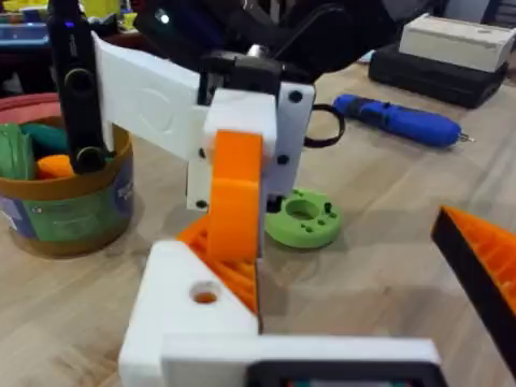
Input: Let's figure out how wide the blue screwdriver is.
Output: About 4.1cm across.
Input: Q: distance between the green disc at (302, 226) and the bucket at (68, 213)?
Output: 22.9cm or so.
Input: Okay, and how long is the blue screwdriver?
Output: It's about 23.2cm long.
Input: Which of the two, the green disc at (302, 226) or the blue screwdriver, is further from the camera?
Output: I think the blue screwdriver.
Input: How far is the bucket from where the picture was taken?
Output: Depth: 35.7cm.
